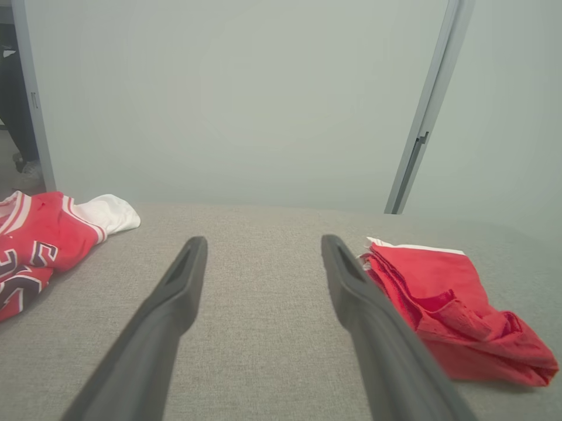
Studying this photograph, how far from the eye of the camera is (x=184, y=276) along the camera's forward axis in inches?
3.19

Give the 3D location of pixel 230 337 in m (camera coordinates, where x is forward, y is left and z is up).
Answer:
(0.243, 0.043, -0.110)

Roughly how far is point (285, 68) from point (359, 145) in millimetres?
283

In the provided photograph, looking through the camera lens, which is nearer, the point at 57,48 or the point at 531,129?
the point at 57,48

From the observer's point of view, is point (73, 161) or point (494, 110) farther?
point (494, 110)

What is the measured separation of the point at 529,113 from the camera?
2.775 ft

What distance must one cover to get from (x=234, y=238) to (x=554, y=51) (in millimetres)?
1007

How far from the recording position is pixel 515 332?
21.8 cm

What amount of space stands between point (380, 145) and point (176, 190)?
577 millimetres

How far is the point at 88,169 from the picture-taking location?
71.8cm

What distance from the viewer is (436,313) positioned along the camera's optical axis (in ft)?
0.683

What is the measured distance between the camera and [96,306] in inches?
9.86

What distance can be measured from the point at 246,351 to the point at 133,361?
19.6 centimetres

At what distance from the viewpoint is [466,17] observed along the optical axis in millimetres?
716

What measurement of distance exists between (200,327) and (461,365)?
0.218 metres

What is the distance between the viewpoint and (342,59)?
28.12 inches

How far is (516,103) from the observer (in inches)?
32.58

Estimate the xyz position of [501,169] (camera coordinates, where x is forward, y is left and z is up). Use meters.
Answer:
(0.918, -0.692, 0.128)

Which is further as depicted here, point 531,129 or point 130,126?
point 531,129

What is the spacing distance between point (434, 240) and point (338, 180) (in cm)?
40.0

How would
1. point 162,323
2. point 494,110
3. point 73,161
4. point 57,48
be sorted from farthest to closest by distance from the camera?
point 494,110, point 73,161, point 57,48, point 162,323

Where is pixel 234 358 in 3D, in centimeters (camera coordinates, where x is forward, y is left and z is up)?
(22.6, 3.8, -12.0)

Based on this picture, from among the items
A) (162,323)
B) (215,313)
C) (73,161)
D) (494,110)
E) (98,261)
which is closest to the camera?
(162,323)
